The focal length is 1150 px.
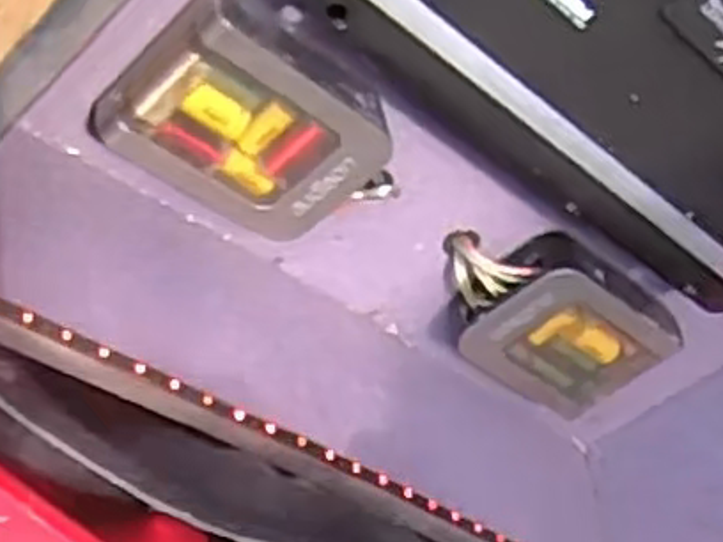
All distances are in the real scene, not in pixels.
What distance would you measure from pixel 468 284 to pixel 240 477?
0.256 m

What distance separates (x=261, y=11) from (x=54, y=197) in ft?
0.441

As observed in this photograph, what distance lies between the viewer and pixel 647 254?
63.2cm

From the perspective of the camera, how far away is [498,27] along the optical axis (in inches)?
19.84

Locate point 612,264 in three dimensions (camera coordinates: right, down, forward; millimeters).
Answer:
(147, -4, 686)

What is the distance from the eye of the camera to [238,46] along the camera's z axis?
0.504m

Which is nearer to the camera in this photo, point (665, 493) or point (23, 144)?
point (23, 144)

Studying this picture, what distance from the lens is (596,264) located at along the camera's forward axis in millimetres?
682

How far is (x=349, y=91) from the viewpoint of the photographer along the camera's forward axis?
555 millimetres

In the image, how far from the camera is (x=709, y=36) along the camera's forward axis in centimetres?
52.0

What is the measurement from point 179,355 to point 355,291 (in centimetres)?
15.6

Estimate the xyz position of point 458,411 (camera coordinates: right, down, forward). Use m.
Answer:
(0.068, 0.099, 0.821)

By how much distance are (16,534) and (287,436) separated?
0.205 m

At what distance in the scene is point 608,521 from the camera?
761 mm

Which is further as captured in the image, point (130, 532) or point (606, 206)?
point (606, 206)

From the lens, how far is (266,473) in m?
0.470

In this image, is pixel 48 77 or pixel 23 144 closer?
pixel 48 77

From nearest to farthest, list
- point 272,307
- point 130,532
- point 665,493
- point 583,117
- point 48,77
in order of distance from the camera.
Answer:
point 48,77, point 130,532, point 583,117, point 272,307, point 665,493

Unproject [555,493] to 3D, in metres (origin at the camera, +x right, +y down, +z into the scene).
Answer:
(0.130, 0.150, 0.790)

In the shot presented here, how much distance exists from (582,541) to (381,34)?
403mm

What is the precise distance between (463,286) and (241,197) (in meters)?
0.164

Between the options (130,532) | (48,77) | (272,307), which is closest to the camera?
(48,77)

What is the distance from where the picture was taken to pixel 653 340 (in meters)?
0.693
